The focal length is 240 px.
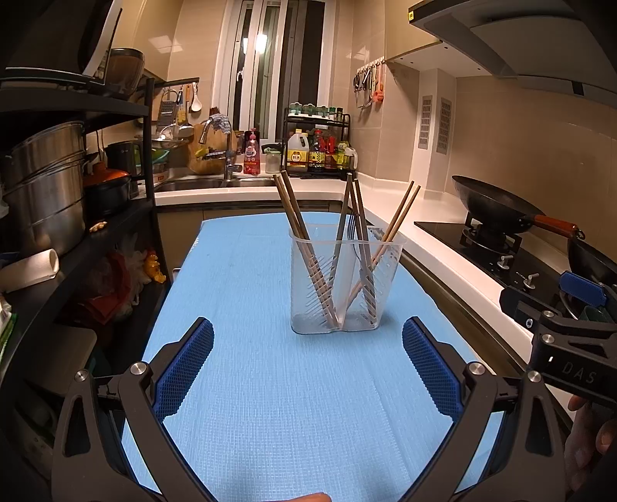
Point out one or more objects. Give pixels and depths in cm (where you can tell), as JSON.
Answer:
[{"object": "blue mat", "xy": [251, 386], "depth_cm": 24.9}, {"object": "clear plastic utensil holder", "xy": [347, 282]}, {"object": "grey-handled utensil", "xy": [352, 228], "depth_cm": 29.4}]

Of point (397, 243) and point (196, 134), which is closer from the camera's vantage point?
point (397, 243)

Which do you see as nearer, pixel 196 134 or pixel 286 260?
pixel 286 260

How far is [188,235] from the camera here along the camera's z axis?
0.929 meters

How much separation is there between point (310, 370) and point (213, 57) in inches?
65.55

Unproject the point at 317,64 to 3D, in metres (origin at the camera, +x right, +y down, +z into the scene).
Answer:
(0.056, -1.277, 1.253)

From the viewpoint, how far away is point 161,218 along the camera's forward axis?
86.4cm

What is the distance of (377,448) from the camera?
0.590 ft

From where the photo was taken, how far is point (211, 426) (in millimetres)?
191

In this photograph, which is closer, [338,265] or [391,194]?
[338,265]

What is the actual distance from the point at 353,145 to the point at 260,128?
2.040ft

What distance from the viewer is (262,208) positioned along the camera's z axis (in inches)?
37.56

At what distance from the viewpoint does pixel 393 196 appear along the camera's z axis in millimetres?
1050

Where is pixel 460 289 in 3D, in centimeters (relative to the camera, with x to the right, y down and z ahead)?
(30.8, 7.7, 40.8)

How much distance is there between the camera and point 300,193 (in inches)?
38.25

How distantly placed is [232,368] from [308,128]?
139.5cm

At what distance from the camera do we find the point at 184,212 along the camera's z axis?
88.2 cm

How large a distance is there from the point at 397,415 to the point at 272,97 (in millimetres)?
1674
